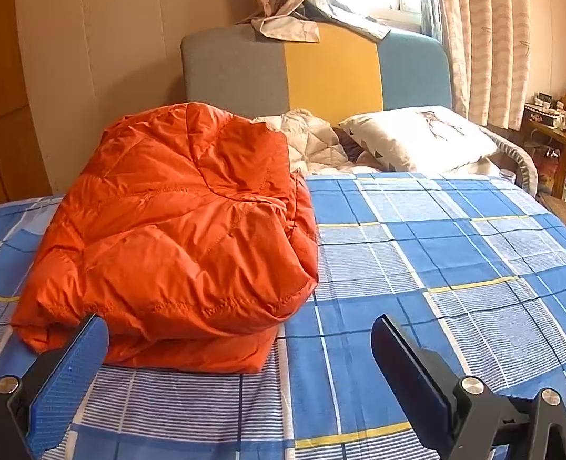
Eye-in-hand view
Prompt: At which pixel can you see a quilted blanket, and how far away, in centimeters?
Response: [309, 134], 103 cm

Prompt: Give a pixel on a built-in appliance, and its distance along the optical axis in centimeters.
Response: Not visible

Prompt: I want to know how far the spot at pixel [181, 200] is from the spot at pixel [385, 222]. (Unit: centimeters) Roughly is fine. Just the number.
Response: 32

